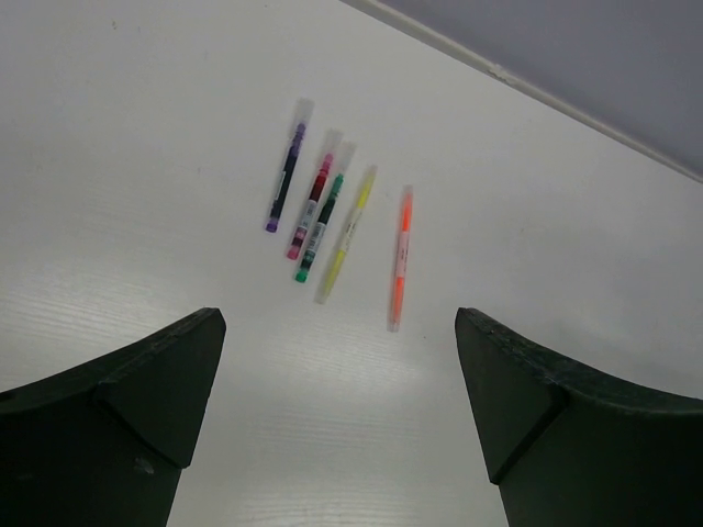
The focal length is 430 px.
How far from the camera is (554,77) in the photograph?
0.569 metres

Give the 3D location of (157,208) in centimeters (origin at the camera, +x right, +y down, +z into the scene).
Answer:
(-16.2, -5.1, 35.2)

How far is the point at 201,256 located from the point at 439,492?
1.017 ft

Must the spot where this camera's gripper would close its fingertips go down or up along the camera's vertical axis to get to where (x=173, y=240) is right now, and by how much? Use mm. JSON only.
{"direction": "up", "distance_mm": 40}

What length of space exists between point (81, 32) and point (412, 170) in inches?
12.71

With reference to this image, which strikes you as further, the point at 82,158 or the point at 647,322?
the point at 647,322

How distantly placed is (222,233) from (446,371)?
0.837ft

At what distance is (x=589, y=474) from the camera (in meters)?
0.069

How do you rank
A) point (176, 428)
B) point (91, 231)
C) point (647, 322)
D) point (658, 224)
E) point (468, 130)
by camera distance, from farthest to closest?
point (658, 224) → point (647, 322) → point (468, 130) → point (91, 231) → point (176, 428)

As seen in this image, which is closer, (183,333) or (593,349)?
(183,333)

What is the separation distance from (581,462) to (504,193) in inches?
19.06

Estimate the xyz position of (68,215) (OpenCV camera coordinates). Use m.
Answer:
(-0.218, -0.041, 0.325)

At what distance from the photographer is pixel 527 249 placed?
514mm

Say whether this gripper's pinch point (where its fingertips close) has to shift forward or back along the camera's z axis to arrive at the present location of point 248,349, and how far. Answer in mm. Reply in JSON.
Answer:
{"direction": "forward", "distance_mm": 211}

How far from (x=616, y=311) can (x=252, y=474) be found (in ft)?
1.611

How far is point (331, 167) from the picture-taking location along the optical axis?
0.424 m

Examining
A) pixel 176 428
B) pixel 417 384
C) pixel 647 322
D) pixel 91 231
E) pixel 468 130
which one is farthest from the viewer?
pixel 647 322

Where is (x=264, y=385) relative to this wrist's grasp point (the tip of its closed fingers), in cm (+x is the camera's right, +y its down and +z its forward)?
(-7.0, 8.1, 21.1)

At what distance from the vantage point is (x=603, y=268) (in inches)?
22.28

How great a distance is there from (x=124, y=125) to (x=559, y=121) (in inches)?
21.06

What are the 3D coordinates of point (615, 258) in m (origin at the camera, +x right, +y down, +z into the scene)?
(0.355, -0.015, 0.579)

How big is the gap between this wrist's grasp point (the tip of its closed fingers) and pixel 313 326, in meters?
0.242

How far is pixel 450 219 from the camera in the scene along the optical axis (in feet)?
1.558

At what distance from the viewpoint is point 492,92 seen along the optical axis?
54.3 cm

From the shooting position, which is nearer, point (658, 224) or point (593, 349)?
point (593, 349)

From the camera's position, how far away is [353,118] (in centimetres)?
44.6

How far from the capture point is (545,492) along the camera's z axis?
84 millimetres
